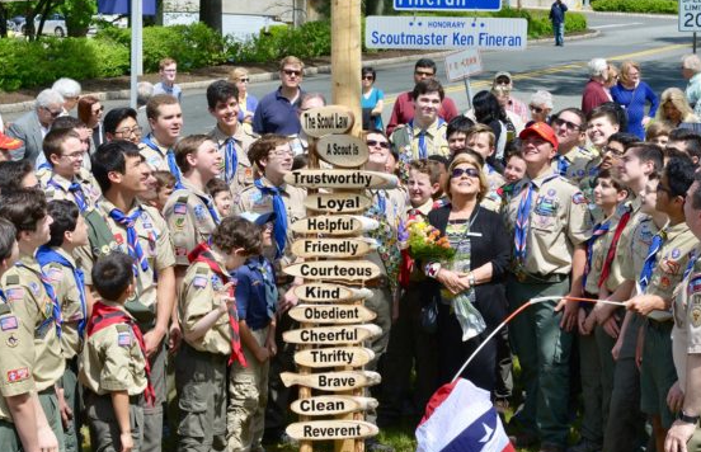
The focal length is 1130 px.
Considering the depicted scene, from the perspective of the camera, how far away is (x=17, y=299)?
525cm

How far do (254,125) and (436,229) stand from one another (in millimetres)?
4213

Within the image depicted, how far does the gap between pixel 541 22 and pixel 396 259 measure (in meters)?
37.6

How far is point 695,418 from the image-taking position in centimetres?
545

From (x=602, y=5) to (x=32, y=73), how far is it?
49.2 meters

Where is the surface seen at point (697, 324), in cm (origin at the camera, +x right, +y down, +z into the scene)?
(164, 46, 537)

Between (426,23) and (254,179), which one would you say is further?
(426,23)

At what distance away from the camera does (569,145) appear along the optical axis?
9138 millimetres

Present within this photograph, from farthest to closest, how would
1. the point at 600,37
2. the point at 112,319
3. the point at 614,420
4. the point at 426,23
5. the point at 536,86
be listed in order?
the point at 600,37 > the point at 536,86 > the point at 426,23 > the point at 614,420 > the point at 112,319

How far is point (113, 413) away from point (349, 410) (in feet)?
4.79

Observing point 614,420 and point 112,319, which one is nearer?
point 112,319

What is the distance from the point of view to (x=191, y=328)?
260 inches

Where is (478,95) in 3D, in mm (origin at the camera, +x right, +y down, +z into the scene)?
(1331, -1357, 11774)

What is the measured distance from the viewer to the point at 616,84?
551 inches

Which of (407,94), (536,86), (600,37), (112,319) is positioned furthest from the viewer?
(600,37)

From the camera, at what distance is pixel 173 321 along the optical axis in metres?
6.88

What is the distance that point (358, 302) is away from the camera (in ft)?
22.8

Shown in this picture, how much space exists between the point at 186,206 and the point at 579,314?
109 inches

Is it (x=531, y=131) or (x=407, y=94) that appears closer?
(x=531, y=131)

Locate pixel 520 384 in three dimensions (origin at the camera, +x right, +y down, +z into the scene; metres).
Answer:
(1.37, 1.28, 9.22)

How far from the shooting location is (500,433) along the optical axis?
18.6ft

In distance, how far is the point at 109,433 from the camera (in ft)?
20.3

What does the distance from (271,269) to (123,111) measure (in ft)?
7.22
